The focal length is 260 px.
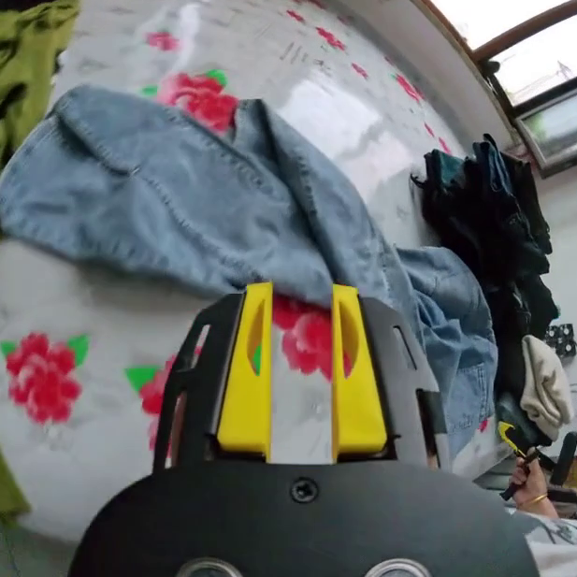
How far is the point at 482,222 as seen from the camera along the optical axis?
610 millimetres

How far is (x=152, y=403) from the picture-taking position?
24.7 centimetres

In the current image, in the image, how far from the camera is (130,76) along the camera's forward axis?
310 millimetres

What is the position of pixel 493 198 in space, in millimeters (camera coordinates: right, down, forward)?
(523, -232, 527)

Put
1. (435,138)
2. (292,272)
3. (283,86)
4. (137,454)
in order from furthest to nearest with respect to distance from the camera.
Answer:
(435,138)
(283,86)
(292,272)
(137,454)

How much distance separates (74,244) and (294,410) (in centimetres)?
33.2

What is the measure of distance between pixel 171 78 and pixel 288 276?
41.3 cm

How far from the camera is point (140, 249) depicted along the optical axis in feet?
0.769

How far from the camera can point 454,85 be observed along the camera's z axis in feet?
4.016

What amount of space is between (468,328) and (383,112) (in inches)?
30.59

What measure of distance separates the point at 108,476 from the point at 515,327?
1222 millimetres

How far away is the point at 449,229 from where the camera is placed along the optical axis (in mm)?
675

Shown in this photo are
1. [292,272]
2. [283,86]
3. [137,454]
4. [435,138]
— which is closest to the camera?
[137,454]

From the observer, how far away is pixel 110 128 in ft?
0.865

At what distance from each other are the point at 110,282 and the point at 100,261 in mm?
27

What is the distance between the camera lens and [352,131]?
60.8cm

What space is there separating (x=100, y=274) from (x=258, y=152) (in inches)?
11.27

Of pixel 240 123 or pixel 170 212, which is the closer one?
pixel 170 212

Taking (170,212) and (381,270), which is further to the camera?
(381,270)

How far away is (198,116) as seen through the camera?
1.201 ft

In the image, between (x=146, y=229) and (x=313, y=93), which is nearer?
(x=146, y=229)

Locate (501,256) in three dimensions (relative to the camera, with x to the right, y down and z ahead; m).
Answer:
(0.648, -0.097, 0.639)

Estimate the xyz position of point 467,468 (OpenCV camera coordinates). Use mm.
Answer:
(512, 532, 553)
